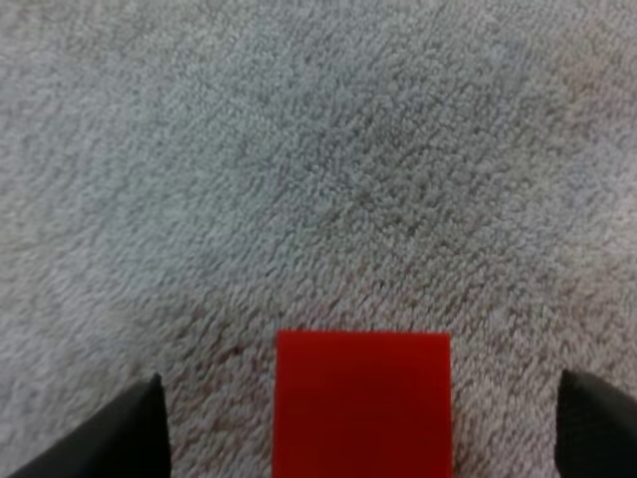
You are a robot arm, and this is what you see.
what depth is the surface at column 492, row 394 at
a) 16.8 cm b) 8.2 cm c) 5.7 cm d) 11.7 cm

a

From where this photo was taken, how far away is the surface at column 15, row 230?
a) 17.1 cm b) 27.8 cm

a

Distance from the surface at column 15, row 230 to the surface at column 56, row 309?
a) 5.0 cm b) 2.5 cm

b

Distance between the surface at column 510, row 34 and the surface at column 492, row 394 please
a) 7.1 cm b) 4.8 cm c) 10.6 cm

c

